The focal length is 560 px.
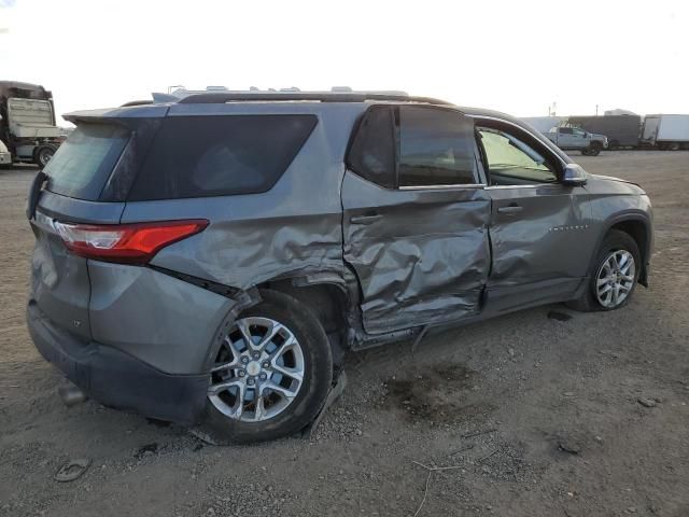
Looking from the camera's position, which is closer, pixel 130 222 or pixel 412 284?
pixel 130 222

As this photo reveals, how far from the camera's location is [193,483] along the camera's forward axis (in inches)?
110

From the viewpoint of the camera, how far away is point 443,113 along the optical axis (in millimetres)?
3771

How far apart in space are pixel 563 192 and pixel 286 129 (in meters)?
2.42

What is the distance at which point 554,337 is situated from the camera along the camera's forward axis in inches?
179

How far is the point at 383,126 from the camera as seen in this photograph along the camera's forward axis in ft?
11.4

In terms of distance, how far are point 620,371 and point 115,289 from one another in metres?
3.37

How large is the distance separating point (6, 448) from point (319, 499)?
1.77 meters

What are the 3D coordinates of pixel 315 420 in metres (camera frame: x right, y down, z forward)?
(-0.16, 0.94, 3.24)

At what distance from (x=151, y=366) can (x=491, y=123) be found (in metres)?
2.89

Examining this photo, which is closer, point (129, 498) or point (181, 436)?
point (129, 498)

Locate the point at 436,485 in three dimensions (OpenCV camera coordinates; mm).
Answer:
(454, 1118, 2771)

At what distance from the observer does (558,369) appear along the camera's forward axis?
4016 millimetres

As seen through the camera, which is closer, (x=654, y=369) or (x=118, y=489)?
(x=118, y=489)

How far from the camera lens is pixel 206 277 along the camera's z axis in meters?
2.80

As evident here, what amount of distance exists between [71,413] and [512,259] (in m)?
3.13

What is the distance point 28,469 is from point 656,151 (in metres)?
48.3

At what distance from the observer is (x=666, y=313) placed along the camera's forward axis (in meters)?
5.02

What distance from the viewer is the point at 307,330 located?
10.3 feet

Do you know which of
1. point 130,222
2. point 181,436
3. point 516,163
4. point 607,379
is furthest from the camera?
point 516,163

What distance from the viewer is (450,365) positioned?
13.5ft

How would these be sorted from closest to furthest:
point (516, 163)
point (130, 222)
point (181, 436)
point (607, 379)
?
point (130, 222) → point (181, 436) → point (607, 379) → point (516, 163)

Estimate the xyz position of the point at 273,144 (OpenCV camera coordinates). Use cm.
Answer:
(-39, -63, 310)
